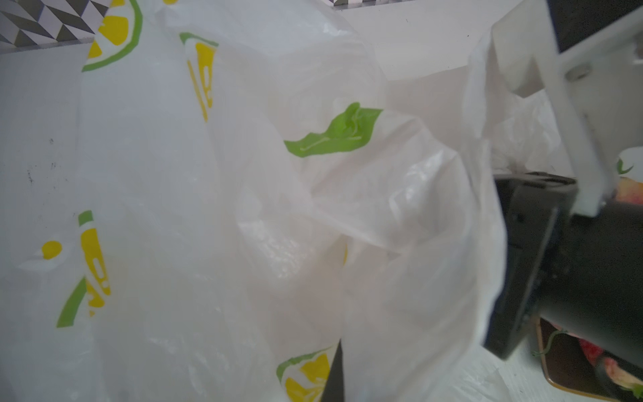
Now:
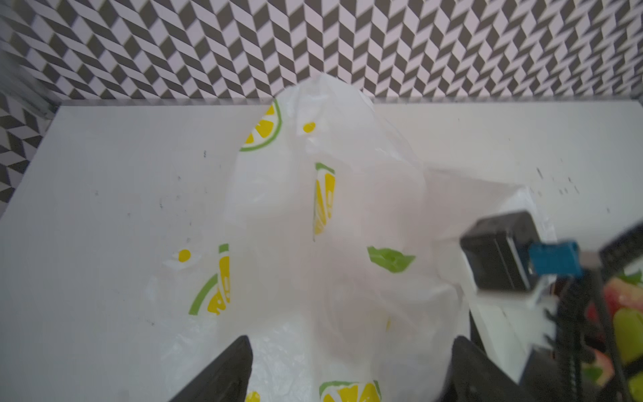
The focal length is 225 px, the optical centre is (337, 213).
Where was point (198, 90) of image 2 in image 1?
[64, 27]
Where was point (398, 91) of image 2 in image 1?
[333, 1]
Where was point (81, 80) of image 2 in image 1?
out of view
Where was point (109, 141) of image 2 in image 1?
out of view
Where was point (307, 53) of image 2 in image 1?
out of view
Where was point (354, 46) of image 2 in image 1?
out of view
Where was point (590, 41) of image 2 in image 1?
out of view
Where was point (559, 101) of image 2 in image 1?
out of view
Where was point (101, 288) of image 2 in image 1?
out of view
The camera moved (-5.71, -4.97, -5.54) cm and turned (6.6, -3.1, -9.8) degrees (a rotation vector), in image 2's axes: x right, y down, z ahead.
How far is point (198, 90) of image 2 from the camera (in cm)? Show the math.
Same point in image 1: (64, 27)
Lens distortion: small, but non-square pixels can throw off triangulation
Depth ~ 40.9 cm
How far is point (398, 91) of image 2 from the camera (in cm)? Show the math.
Same point in image 1: (333, 1)
Lens distortion: small, but non-square pixels can throw off triangulation
Depth ~ 45.2 cm
